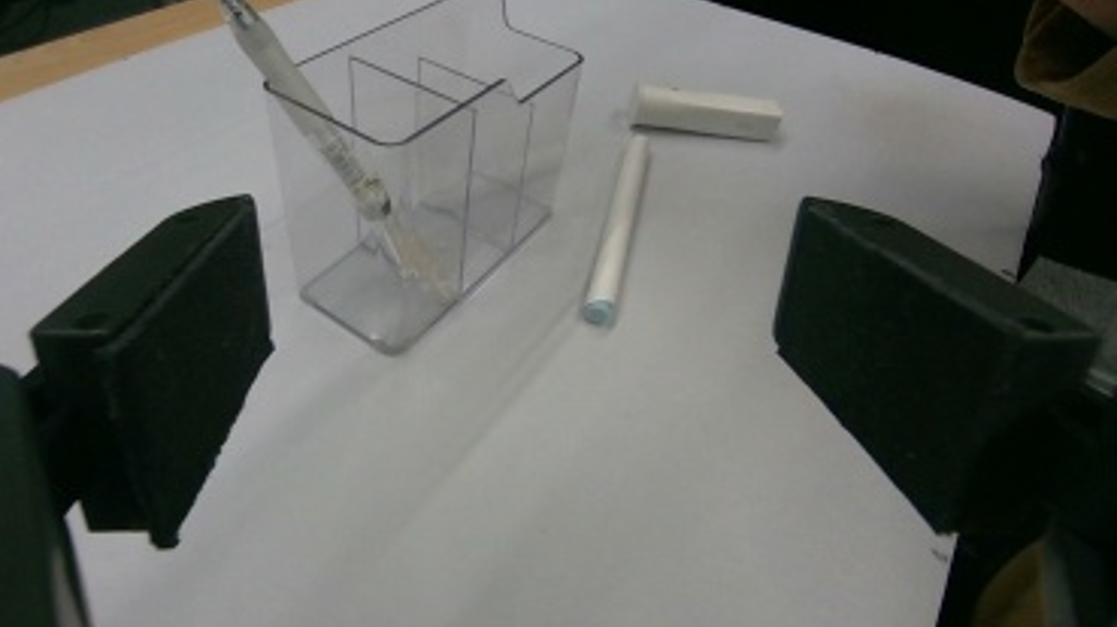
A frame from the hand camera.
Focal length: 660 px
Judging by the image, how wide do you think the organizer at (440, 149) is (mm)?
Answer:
The real-world width of the organizer at (440, 149) is close to 144 millimetres.
